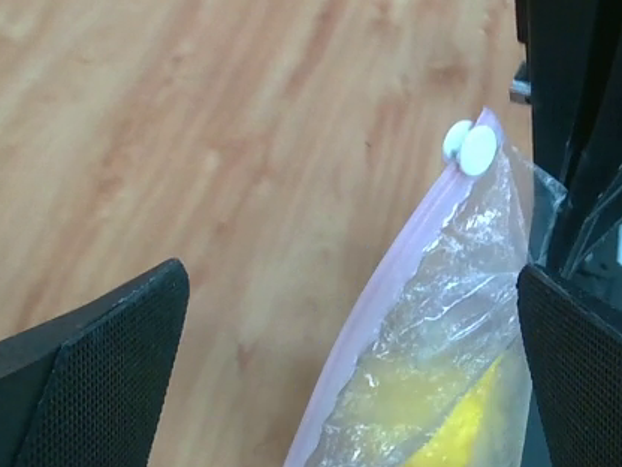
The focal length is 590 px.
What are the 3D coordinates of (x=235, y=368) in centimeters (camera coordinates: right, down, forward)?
(-5.6, 10.2, 45.3)

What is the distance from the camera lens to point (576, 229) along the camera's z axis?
7.30 inches

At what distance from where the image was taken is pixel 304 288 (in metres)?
0.49

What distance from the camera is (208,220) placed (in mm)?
500

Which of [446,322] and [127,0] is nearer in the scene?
[446,322]

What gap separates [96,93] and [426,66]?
0.33m

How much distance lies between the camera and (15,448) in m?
0.08

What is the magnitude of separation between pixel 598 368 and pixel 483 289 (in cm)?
8.7

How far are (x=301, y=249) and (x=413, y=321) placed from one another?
320 millimetres

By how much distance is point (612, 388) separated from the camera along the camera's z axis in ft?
0.31

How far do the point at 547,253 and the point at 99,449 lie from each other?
0.485 ft

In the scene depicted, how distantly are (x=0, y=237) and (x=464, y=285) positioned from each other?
411mm

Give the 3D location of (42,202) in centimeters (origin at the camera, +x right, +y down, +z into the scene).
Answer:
(-21.8, -2.6, 49.0)

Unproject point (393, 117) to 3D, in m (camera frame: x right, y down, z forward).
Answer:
(0.082, -0.114, 0.568)

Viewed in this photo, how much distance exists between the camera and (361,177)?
1.757ft

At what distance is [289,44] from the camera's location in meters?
0.59

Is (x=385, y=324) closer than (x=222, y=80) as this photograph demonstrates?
Yes

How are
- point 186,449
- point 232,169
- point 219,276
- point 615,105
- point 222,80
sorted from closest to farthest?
1. point 615,105
2. point 186,449
3. point 219,276
4. point 232,169
5. point 222,80

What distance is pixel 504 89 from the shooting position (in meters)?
0.60

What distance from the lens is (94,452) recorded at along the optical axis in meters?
0.10

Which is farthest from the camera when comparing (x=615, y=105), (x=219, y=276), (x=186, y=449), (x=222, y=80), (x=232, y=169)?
(x=222, y=80)

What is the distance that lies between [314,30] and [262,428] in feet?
1.28

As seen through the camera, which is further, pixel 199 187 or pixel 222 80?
pixel 222 80
